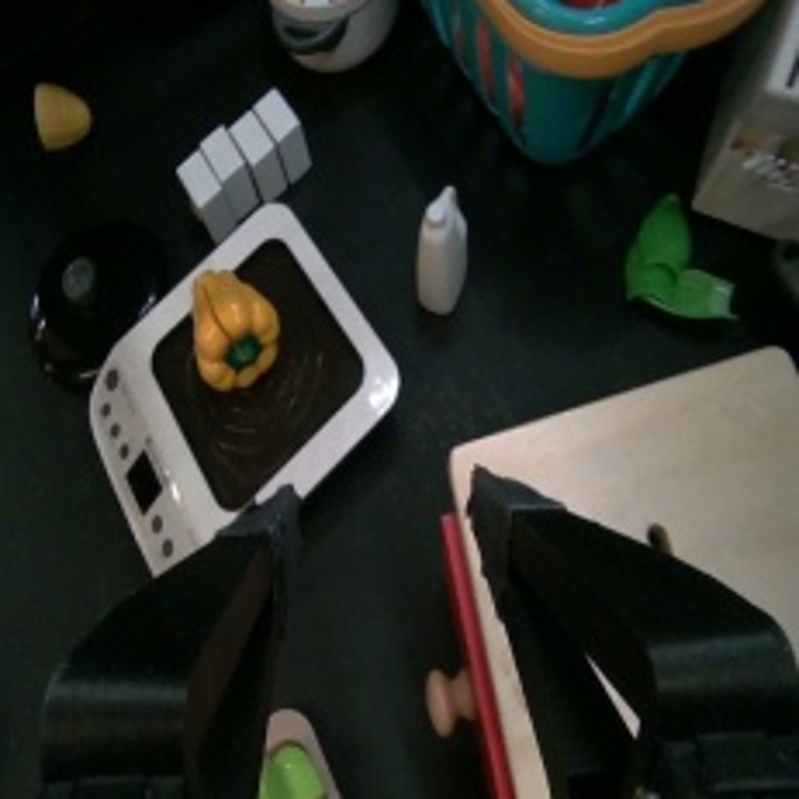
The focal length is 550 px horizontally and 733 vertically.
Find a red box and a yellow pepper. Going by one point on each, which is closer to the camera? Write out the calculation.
Red box: pixel (485, 707), depth ≈ 22.7 cm
Yellow pepper: pixel (233, 326), depth ≈ 31.7 cm
Compare the depths: 22.7 < 31.7
Closer: red box
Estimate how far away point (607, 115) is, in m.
0.355
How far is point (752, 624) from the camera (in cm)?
7.4
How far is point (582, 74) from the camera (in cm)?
27.9
